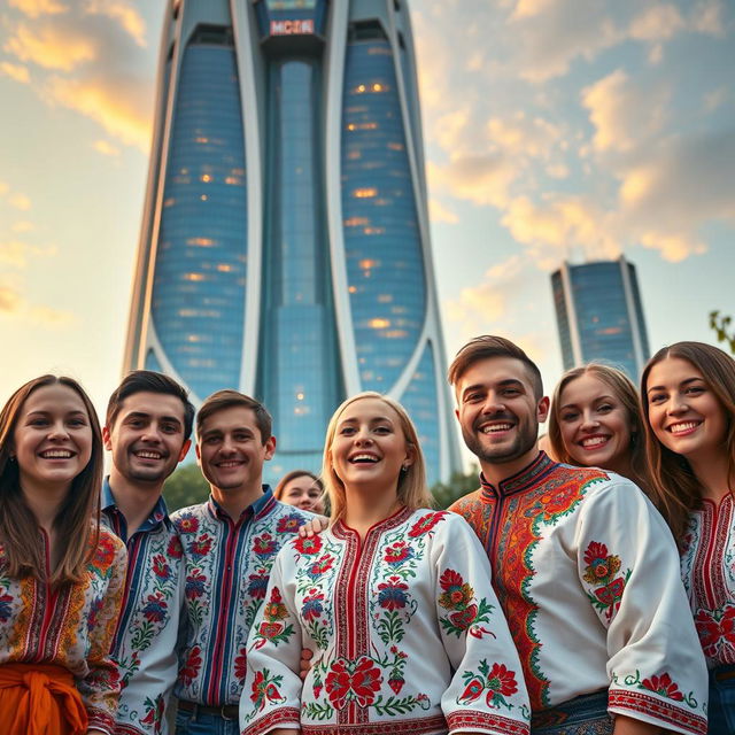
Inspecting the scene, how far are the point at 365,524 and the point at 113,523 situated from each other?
4.22ft

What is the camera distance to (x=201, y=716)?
9.80 feet

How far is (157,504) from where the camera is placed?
3.43 m

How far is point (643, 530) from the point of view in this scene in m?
2.42

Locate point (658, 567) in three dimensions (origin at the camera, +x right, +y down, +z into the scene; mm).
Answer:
(1013, 697, 2365)

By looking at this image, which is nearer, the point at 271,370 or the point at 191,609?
the point at 191,609

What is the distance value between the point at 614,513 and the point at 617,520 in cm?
3

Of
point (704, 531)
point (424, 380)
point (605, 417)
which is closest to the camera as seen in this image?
point (704, 531)

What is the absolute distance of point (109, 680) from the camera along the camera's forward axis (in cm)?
277

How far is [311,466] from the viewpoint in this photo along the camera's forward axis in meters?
71.3

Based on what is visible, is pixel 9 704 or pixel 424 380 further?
pixel 424 380

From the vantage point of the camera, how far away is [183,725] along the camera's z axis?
300 cm

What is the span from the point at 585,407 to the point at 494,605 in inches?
53.0

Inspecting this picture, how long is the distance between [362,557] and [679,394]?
1.52 m

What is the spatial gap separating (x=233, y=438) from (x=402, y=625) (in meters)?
1.42

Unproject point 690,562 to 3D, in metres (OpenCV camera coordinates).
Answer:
(1.33, 0.80, 2.79)

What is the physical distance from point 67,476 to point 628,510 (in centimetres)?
222

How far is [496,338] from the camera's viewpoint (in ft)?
9.91

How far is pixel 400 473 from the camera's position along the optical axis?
3.12m

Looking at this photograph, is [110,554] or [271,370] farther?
[271,370]

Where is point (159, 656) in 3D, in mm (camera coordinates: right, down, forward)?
(-928, 1285, 3025)

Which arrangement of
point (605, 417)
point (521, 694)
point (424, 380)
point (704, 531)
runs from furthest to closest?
point (424, 380) → point (605, 417) → point (704, 531) → point (521, 694)

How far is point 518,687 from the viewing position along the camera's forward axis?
7.57 ft
